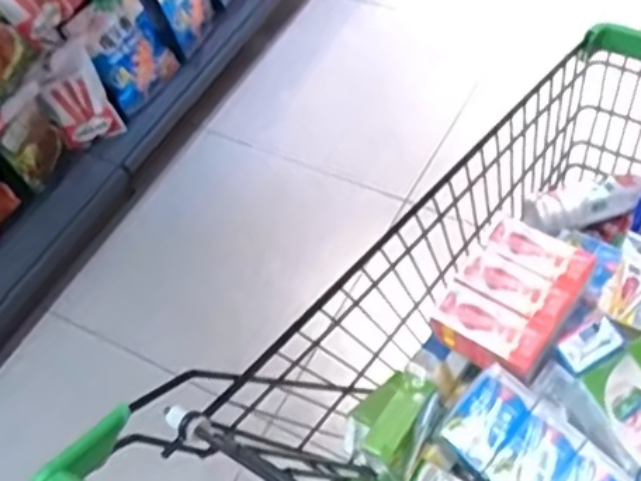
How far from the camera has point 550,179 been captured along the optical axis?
45.69 inches

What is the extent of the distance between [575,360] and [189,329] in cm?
107.3

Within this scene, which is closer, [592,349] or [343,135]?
[592,349]

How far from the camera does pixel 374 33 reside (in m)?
2.049

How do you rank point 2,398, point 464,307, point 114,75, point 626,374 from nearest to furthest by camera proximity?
point 626,374
point 464,307
point 2,398
point 114,75

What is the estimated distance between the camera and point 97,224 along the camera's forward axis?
1859 mm

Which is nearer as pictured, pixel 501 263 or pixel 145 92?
pixel 501 263

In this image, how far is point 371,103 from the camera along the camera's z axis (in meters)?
2.062

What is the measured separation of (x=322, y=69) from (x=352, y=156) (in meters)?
0.244

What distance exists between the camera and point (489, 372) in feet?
2.855

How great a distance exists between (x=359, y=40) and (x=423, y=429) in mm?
1367

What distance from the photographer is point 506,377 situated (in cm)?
86.8

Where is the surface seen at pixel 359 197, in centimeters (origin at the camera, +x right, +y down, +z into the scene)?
(8.7, -9.6, 175.1)

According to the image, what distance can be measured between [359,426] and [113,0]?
1.236 meters

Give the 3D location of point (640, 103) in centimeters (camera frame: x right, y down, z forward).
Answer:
(44.5, -19.1, 106.8)

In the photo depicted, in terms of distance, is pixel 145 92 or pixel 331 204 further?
pixel 145 92

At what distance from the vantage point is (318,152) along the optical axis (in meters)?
2.073

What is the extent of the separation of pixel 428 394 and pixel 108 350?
39.75 inches

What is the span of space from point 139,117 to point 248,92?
39.9cm

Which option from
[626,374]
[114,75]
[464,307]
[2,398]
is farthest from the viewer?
[114,75]

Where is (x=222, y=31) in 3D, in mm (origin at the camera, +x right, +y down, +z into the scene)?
(-265, -568, 2139)

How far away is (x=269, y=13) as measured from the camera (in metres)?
2.275

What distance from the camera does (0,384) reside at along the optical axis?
170.2 centimetres
